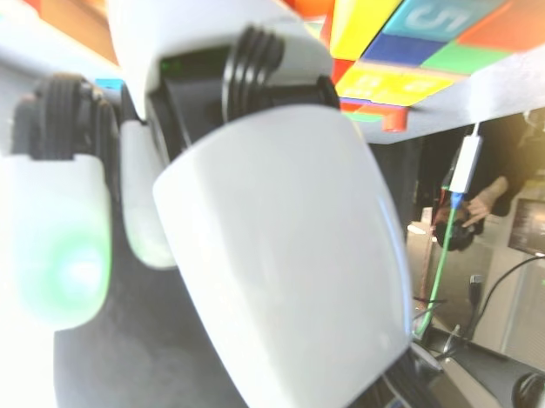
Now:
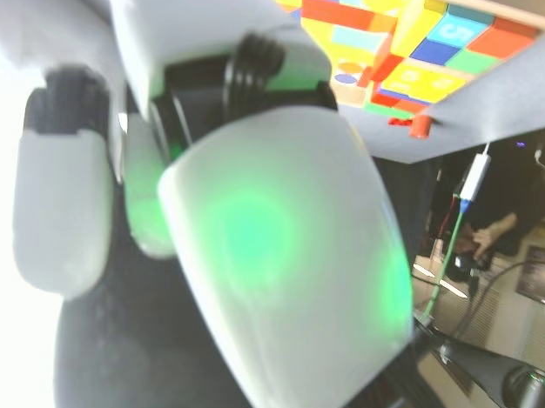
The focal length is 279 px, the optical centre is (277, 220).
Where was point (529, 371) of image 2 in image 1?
[539, 377]
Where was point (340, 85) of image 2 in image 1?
hidden
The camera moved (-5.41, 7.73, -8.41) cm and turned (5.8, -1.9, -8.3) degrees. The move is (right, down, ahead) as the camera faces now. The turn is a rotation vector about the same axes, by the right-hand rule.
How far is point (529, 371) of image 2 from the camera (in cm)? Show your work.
Match in image 1: (539, 377)
Lens distortion: too large to triangulate
Depth ≈ 41.5 cm
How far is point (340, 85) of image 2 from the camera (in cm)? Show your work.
Match in image 1: hidden, so can't triangulate
Depth ≈ 35.8 cm
